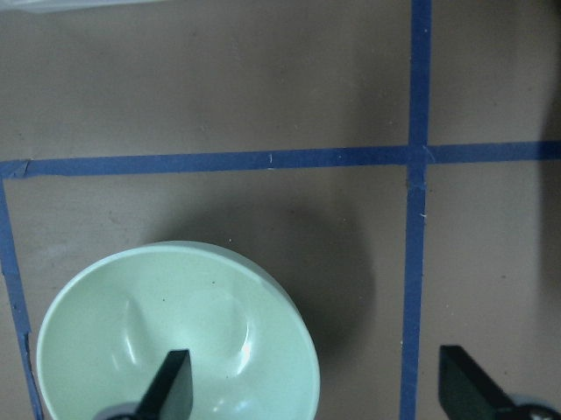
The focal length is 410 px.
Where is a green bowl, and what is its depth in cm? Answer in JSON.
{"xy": [176, 324], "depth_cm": 24.3}
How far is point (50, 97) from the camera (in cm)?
21.9
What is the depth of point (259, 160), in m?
0.221
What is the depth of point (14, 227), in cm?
23.7
